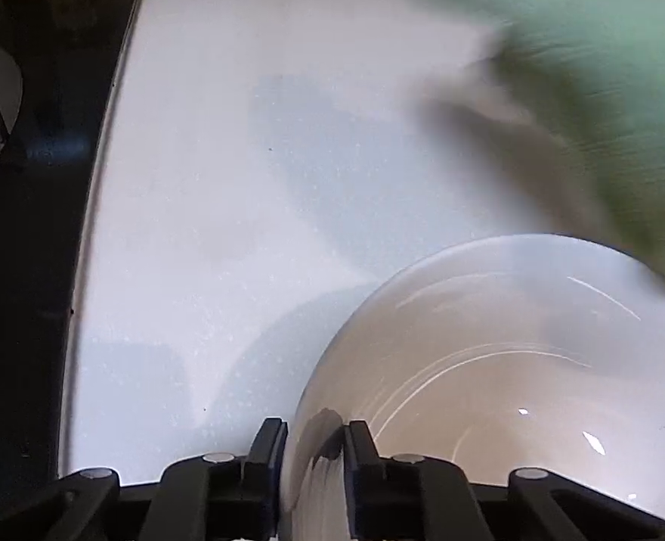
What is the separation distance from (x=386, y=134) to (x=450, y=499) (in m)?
0.225

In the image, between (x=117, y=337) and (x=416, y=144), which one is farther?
(x=416, y=144)

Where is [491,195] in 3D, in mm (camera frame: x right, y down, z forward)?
(78, -37, 269)

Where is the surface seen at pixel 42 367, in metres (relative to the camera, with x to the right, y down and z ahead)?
(-0.107, 0.035, 0.187)

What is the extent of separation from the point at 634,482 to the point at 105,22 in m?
0.368

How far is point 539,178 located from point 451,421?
0.522 feet

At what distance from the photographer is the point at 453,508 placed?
0.081m

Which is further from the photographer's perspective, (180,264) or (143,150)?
(143,150)

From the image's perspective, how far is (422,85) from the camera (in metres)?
0.311

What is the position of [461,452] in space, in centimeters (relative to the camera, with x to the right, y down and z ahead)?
(4.3, 6.0, 17.7)

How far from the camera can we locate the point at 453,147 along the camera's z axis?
0.934ft

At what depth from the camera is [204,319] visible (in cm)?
21.3

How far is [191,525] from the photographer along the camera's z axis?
7.6cm

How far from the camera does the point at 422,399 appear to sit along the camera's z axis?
0.571 feet

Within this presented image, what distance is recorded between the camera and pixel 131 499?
0.088 m

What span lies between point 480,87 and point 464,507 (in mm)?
287

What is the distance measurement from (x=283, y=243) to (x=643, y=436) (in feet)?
0.527

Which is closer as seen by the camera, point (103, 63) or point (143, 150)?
point (143, 150)

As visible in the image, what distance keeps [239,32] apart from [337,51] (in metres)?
0.061

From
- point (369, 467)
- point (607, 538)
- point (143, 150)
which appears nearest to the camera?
point (607, 538)

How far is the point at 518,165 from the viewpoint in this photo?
0.932 ft

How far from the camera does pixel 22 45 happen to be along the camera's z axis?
0.965 feet

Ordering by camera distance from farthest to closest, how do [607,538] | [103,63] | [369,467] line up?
[103,63] > [369,467] > [607,538]
